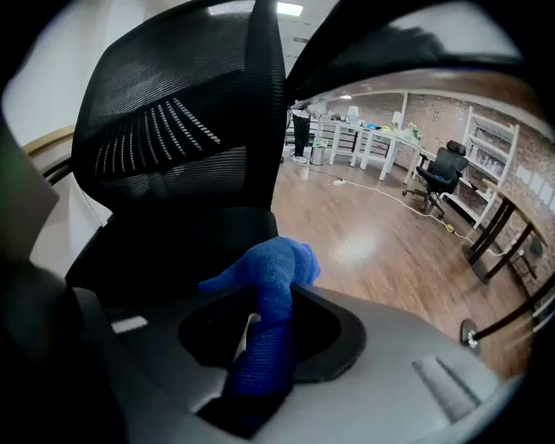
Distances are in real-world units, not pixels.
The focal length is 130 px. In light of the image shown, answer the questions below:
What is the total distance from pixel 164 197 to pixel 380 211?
162.4 centimetres

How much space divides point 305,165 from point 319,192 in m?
0.947

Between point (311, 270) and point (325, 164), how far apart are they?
8.304 feet

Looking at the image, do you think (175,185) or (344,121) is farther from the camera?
(344,121)

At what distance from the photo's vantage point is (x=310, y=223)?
0.985m

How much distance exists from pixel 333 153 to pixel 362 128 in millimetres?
762

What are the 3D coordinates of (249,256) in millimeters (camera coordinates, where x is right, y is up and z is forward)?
(-23, -33, 116)

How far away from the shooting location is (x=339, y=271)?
0.670 m

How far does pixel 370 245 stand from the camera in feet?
2.664

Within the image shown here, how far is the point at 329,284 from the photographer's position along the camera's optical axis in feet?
2.012

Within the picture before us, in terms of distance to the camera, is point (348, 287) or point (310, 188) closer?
point (348, 287)

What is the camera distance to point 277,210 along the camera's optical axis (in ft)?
3.624

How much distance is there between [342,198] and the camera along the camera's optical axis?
51.22 inches

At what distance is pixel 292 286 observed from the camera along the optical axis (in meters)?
0.093

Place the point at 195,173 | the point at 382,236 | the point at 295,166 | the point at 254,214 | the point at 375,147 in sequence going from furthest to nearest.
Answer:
the point at 375,147
the point at 295,166
the point at 382,236
the point at 254,214
the point at 195,173

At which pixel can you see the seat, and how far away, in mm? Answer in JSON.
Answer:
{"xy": [174, 252], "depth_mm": 190}

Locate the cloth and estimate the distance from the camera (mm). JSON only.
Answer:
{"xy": [270, 287], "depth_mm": 93}

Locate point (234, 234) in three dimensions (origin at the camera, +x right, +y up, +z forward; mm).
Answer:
(-70, -25, 222)

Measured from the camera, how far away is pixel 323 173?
1.854 m
